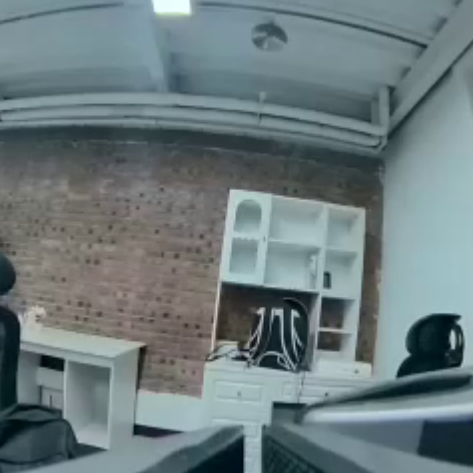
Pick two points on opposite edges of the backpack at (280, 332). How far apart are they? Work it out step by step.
Real span ≈ 29.7 cm
Opposite edges: (255, 329), (306, 337)
Apparent span = √((306 - 255)² + (337 - 329)²) = 52 px
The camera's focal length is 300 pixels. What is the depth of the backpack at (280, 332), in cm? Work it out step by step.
Distance = focal length · real span / apparent span = 300 · 29.7 / 52 = 171.3 cm
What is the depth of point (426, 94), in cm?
174.9
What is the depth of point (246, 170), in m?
2.35
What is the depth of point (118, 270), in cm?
222.3
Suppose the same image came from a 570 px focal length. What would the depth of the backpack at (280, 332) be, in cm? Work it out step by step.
Distance = focal length · real span / apparent span = 570 · 29.7 / 52 = 325.6 cm
